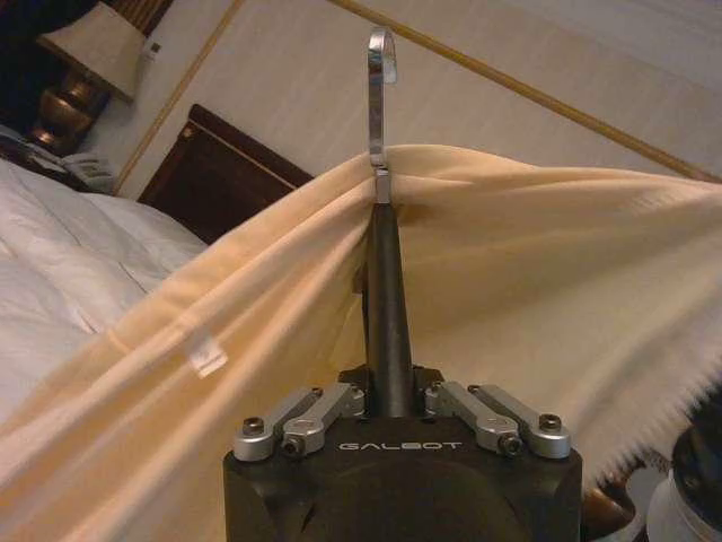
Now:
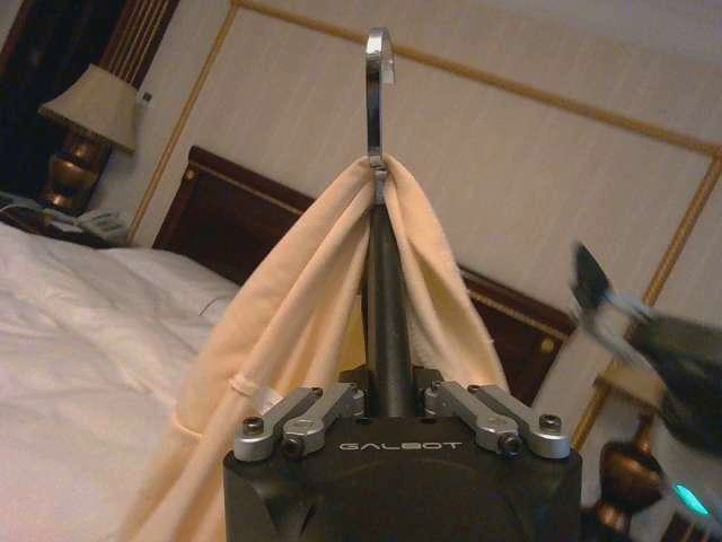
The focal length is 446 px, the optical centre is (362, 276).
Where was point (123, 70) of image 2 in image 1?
[135, 15]
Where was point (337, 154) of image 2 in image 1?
[341, 134]
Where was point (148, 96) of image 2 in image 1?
[156, 47]
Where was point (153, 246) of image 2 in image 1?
[139, 200]
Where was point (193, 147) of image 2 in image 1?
[195, 105]
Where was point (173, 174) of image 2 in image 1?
[170, 129]
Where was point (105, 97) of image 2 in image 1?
[110, 38]
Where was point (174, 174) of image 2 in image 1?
[171, 130]
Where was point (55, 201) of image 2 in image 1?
[42, 138]
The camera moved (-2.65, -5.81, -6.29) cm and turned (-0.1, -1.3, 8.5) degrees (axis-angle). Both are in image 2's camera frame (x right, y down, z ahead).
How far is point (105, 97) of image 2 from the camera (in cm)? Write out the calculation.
In image 1: (110, 38)
Lens distortion: small
Without the rotation = (110, 38) rotated by (0.1, 1.3, -8.5) degrees = (91, 79)
Parallax in y = 79 - 97 = -18 px
Pixels from centre = 79 - 276 = -197 px
Depth = (focal length * move down - pixels from centre * move ahead) / parallax = (446 * (-5.81) - (-197) * (-6.29)) / (-18) = (-2591.26 - 1239.13) / (-18) = -3830.39 / (-18) = 212.8 cm
